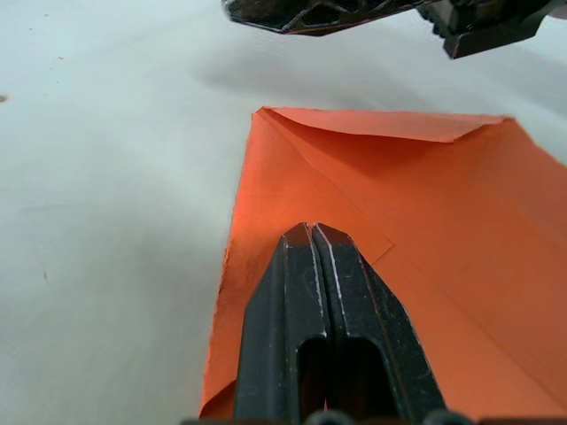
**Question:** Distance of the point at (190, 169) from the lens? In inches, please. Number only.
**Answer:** 4.5

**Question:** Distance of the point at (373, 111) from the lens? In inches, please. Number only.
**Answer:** 5.6

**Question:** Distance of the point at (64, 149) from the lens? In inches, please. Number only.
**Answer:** 4.4

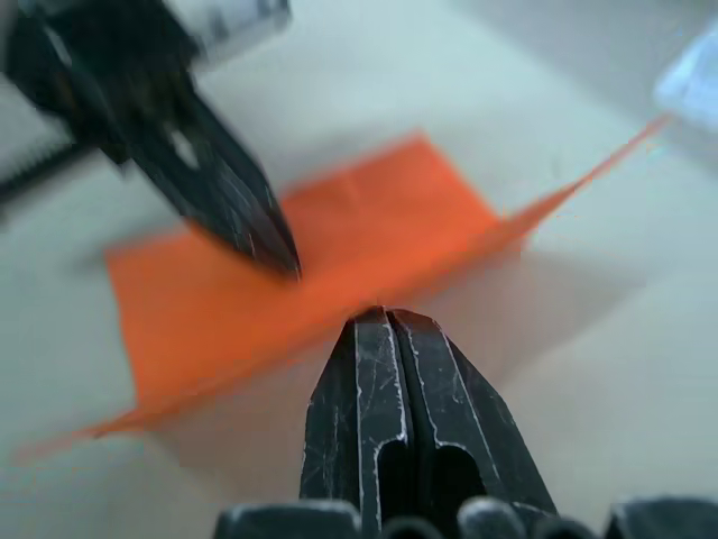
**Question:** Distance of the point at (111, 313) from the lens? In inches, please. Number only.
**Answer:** 5.8

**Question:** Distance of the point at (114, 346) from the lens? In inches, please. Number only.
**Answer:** 5.6

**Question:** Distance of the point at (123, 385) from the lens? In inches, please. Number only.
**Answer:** 5.2

